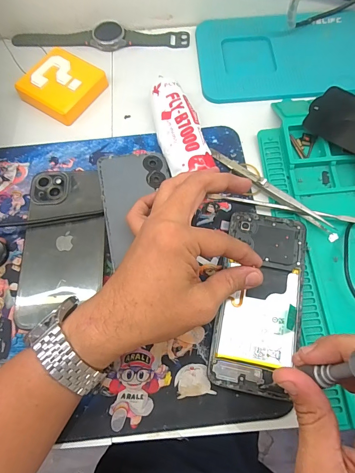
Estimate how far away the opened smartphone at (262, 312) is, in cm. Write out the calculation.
Edge pixels: (274, 217), (246, 393)
True size parallel to the image plane ≈ 16.1 cm
Apparent size = sqrt((274 - 246)^2 + (393 - 217)^2) = 178 px
Focal length ≈ 320 px
Distance from the camera = focal length * true size / apparent size = 320 * 16.1 / 178 = 28.9 cm
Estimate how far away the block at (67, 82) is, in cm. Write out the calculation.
Edge pixels: (83, 59), (36, 108)
True size parallel to the image plane ≈ 8.2 cm
Apparent size = sqrt((83 - 36)^2 + (108 - 59)^2) = 68 px
Distance from the camera = focal length * true size / apparent size = 320 * 8.2 / 68 = 38.6 cm
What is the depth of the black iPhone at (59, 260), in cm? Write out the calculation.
Edge pixels: (50, 171), (29, 330)
True size parallel to the image plane ≈ 15.6 cm
Apparent size = sqrt((50 - 29)^2 + (330 - 171)^2) = 160 px
Distance from the camera = focal length * true size / apparent size = 320 * 15.6 / 160 = 31.2 cm
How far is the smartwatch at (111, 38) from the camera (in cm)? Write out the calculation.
Edge pixels: (13, 37), (189, 36)
True size parallel to the image plane ≈ 23.6 cm
Apparent size = sqrt((189 - 13)^2 + (37 - 36)^2) = 176 px
Distance from the camera = focal length * true size / apparent size = 320 * 23.6 / 176 = 42.9 cm
